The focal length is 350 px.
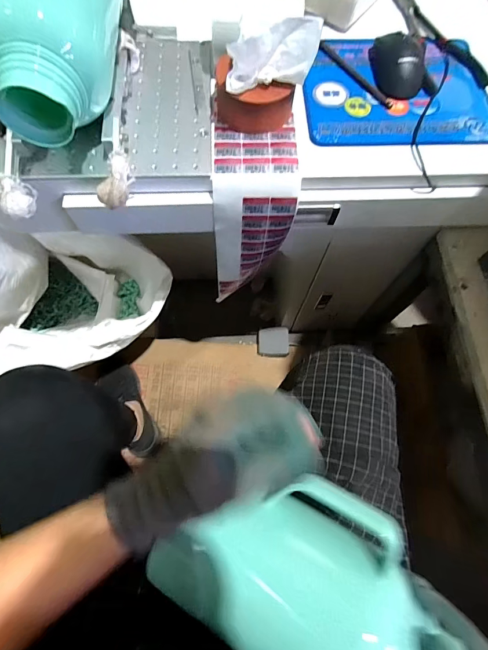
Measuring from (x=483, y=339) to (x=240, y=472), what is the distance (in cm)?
41.0

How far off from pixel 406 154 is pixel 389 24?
0.833 feet

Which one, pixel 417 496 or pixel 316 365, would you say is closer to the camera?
pixel 316 365

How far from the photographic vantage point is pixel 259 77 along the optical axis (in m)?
0.41

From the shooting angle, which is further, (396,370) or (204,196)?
(396,370)

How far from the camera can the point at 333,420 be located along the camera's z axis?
0.40 meters

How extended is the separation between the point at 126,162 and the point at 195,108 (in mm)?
121

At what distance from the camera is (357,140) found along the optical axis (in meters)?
0.45

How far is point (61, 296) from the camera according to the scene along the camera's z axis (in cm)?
99.3

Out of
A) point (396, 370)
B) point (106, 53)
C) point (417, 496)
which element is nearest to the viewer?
point (106, 53)

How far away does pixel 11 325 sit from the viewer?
82.5 centimetres

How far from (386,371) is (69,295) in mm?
898

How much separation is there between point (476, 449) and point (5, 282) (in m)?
0.90

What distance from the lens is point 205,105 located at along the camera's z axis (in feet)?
1.47

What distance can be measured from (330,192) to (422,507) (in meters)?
0.65

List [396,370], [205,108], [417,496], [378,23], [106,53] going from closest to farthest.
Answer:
1. [106,53]
2. [205,108]
3. [378,23]
4. [417,496]
5. [396,370]

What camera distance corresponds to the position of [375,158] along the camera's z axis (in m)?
0.44

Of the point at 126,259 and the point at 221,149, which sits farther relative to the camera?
the point at 126,259

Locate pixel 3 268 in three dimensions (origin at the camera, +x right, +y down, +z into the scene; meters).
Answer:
(-0.505, -0.118, 0.727)

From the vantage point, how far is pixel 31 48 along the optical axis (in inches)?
12.93

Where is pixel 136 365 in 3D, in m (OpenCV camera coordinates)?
(-0.268, 0.102, 0.866)

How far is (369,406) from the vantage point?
1.297 feet

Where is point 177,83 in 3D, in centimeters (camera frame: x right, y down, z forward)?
(-8.9, -32.2, 46.3)
